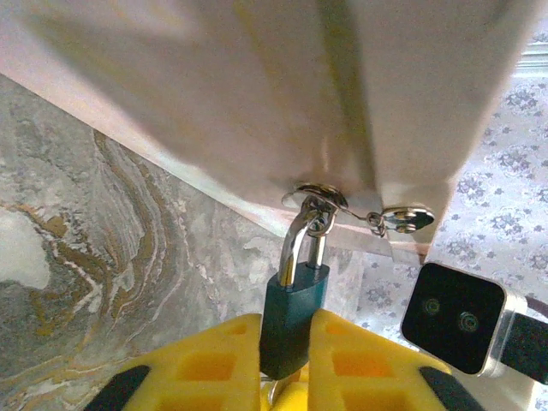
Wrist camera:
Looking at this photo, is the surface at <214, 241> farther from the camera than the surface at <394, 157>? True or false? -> true
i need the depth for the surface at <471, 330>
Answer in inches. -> 5.7 inches
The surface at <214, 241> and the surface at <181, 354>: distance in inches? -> 3.1 inches
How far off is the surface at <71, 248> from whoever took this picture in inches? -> 3.3 inches
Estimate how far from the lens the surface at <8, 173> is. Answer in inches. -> 2.7 inches
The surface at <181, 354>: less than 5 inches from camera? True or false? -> true
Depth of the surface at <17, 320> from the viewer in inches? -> 3.0 inches
